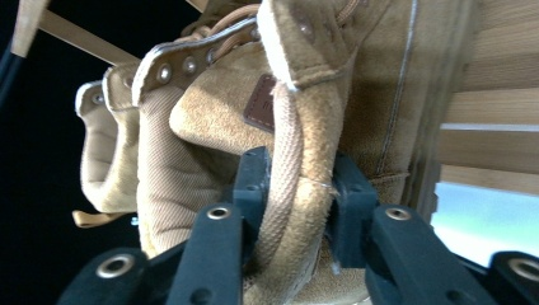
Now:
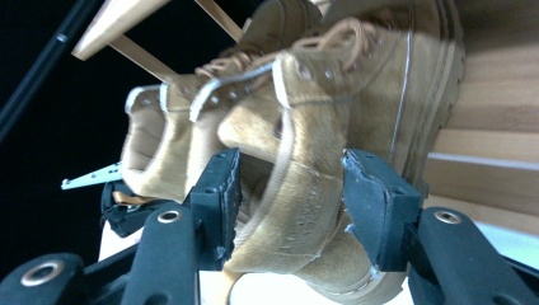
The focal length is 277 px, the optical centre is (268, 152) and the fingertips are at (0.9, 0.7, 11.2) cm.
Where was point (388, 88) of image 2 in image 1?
[387, 45]
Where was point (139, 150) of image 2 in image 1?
[99, 158]
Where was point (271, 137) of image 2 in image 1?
[240, 125]
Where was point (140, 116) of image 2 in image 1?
[94, 117]
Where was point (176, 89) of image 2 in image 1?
[120, 82]
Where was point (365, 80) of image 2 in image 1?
[359, 37]
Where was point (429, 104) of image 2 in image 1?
[443, 66]
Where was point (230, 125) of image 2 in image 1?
[185, 109]
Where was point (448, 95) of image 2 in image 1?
[464, 53]
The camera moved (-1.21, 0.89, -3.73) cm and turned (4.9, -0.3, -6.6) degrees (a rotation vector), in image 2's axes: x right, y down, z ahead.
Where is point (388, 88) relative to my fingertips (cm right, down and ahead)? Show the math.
Match in image 1: (387, 45)
Lens distortion: small
With the camera's turn undone = (387, 45) rotated by (-4.9, 0.3, 6.6) degrees = (395, 85)
Shift in x = 395 - 388 = 7 px, too small to triangulate
Depth by eye: about 16.5 cm
Right of the camera = (x - centre x) * depth / focal length = (388 - 268) * 16.5 / 277 = 7.1 cm
Down from the camera = (y - centre y) * depth / focal length = (88 - 152) * 16.5 / 277 = -3.8 cm
From the fingertips = (right, down, depth) - fingertips = (7.1, -3.8, 16.5) - (0.9, 0.7, 11.2) = (6.2, -4.5, 5.3) cm
Between the fingers? no
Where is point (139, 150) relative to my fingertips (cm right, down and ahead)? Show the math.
Match in image 1: (99, 158)
Lens distortion: small
With the camera's turn undone = (99, 158) rotated by (-4.9, 0.3, 6.6) degrees = (100, 162)
Shift in x = 100 - 139 = -39 px
Pixels from centre = 100 - 268 = -168 px
Depth = (focal length * move right - pixels from centre * move ahead) / shift = (277 * (-1.21) - (-168) * (-3.73)) / (-39) = (-335.17 - 626.64) / (-39) = -961.81 / (-39) = 24.7 cm
Right of the camera = (x - centre x) * depth / focal length = (139 - 268) * 24.7 / 277 = -11.5 cm
Down from the camera = (y - centre y) * depth / focal length = (150 - 152) * 24.7 / 277 = -0.2 cm
From the fingertips = (right, down, depth) - fingertips = (-11.5, -0.2, 24.7) - (0.9, 0.7, 11.2) = (-12.4, -0.9, 13.5) cm
Between the fingers? no
